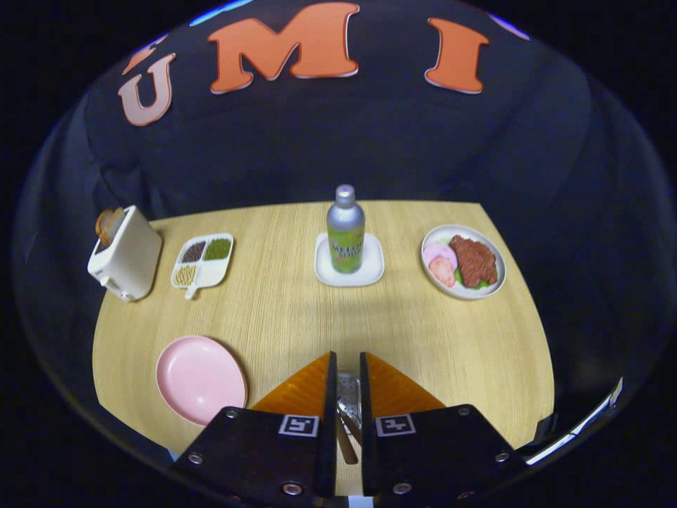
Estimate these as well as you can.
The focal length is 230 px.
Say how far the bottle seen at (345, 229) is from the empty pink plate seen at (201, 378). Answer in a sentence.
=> They're about 39.4 centimeters apart.
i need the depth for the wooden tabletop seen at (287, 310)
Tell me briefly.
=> Roughly 39.9 centimeters from the viewpoint.
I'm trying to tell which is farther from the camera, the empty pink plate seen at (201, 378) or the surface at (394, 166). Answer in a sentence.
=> The surface at (394, 166) is the farther one.
